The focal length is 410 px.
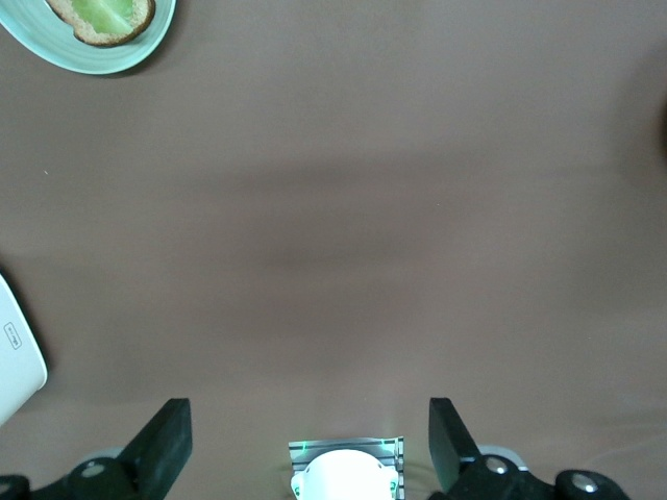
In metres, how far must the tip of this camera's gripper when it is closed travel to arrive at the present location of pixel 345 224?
0.373

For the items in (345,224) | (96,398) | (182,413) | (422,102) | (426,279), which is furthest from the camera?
(96,398)

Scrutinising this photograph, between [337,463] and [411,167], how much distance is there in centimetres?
48.5

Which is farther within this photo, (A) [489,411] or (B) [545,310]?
(A) [489,411]

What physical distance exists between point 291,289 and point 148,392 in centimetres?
29.5

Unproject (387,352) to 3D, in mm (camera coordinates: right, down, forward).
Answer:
(76, 147, 606)

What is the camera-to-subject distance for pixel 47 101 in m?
0.457

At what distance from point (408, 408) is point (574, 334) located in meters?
0.278

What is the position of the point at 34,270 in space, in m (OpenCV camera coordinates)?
(-0.408, 0.021, 0.541)

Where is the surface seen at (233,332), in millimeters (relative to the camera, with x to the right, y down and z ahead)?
(-149, 114, 587)

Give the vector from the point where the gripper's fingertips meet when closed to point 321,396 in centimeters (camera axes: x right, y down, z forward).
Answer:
(-1.4, 16.2, 47.4)

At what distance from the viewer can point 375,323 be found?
585mm

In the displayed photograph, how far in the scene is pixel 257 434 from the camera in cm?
66.9

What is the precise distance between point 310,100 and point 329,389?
1.392 ft

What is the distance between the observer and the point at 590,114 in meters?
0.474

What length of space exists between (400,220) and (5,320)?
53.9 cm

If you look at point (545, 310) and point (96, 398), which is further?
point (96, 398)

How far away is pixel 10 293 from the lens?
54.0 cm

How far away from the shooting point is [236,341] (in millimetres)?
593

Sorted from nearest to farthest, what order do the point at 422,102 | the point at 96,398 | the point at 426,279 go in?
the point at 422,102
the point at 426,279
the point at 96,398

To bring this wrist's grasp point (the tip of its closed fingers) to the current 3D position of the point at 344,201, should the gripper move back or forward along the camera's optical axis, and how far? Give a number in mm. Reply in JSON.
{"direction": "forward", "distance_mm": 346}

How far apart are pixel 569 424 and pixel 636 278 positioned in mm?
276

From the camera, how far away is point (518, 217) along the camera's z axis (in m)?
0.524

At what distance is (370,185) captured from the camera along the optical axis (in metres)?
0.503

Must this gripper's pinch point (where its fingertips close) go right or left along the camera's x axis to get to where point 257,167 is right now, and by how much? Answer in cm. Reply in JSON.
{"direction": "left", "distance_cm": 8.5}

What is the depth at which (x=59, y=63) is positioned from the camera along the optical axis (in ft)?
1.395
